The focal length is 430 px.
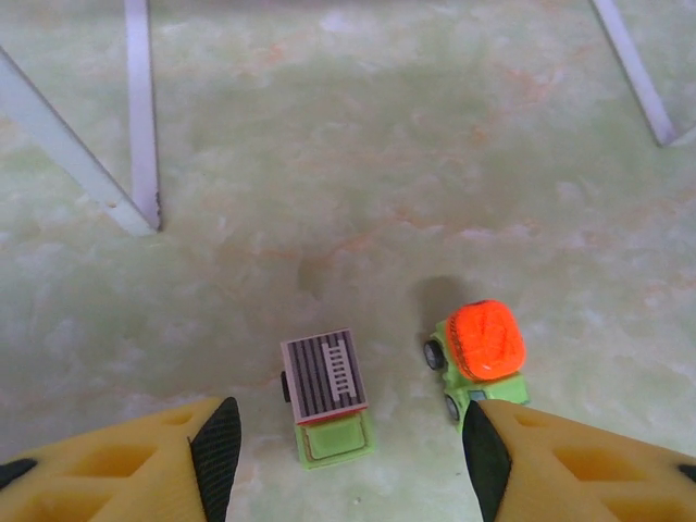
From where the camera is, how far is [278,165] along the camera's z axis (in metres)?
0.22

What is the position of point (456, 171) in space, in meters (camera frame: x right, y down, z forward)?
(0.057, -0.047, 0.223)

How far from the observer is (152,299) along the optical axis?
19.1 centimetres

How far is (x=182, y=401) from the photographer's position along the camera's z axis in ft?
0.58

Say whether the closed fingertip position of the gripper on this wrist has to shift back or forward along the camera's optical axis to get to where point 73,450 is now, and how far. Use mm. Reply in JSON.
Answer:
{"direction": "back", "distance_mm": 29}

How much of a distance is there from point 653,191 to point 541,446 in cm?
21.9

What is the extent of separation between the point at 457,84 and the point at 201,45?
14.6cm

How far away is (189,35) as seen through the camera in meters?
0.24

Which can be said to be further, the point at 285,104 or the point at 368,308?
the point at 285,104

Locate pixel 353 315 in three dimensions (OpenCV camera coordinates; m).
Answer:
(0.003, 0.025, 0.195)

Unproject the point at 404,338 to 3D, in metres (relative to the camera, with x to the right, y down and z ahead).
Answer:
(0.025, 0.035, 0.193)

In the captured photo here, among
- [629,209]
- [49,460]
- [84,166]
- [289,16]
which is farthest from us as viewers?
[289,16]

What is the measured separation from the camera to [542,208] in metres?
0.22

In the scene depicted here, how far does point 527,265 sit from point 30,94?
0.20 meters

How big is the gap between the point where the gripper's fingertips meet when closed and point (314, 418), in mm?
57

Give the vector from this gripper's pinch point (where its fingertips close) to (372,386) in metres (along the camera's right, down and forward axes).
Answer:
(0.010, 0.025, 0.090)

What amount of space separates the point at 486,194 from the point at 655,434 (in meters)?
0.13

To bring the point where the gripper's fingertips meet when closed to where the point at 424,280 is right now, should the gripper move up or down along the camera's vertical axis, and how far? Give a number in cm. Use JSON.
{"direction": "up", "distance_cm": 2.1}

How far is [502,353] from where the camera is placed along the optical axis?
158 mm

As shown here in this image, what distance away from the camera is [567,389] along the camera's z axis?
191 mm

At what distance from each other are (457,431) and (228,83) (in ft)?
0.68

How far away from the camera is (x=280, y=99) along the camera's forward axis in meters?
0.23

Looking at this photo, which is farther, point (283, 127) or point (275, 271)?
point (283, 127)

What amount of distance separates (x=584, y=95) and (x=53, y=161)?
0.948ft

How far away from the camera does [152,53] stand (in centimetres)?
23.3

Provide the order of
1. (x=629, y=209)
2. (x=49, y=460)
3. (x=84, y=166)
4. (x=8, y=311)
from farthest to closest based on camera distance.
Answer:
(x=629, y=209), (x=8, y=311), (x=84, y=166), (x=49, y=460)

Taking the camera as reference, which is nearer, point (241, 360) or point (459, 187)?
point (241, 360)
